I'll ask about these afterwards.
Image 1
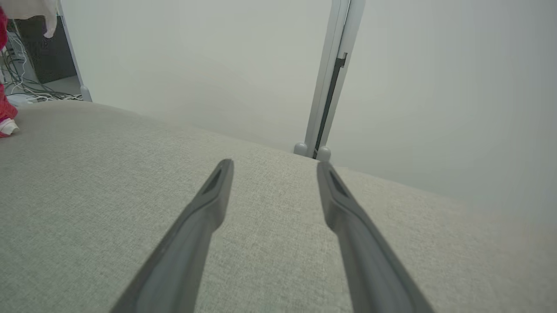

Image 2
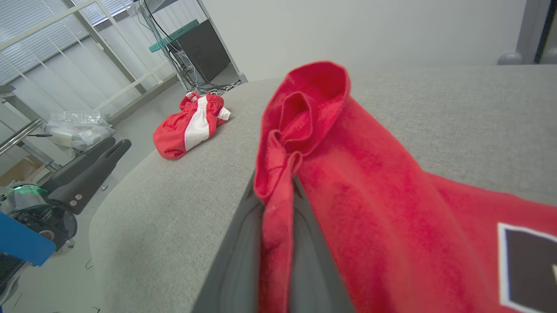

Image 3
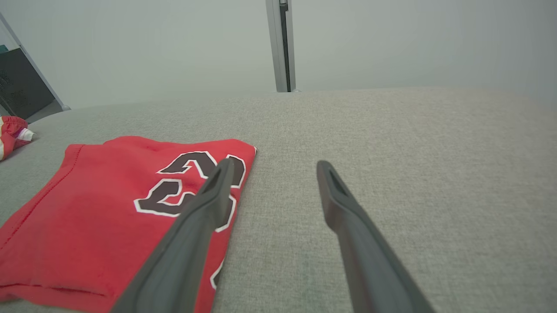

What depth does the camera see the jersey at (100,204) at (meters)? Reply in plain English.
Roughly 0.166 metres.
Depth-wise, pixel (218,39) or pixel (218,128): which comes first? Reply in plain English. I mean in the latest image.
Pixel (218,128) is closer.
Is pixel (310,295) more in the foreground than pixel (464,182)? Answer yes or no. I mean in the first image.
yes
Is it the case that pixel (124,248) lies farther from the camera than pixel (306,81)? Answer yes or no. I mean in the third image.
no
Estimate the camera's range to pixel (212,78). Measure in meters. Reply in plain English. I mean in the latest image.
The camera is 0.713 metres from pixel (212,78).
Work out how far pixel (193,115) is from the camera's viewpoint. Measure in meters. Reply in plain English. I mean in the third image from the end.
About 0.742 metres.
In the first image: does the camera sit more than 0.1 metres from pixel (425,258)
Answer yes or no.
yes
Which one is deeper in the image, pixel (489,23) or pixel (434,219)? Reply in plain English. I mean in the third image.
Farther: pixel (489,23)
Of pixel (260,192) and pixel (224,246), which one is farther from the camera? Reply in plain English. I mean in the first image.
pixel (260,192)
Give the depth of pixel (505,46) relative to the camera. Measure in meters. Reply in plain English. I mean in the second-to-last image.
Approximately 0.410 metres.
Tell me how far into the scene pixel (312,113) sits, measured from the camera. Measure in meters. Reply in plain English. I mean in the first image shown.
Pixel (312,113) sits about 0.595 metres away.
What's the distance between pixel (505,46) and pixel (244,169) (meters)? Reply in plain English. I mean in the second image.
It's about 0.580 metres.
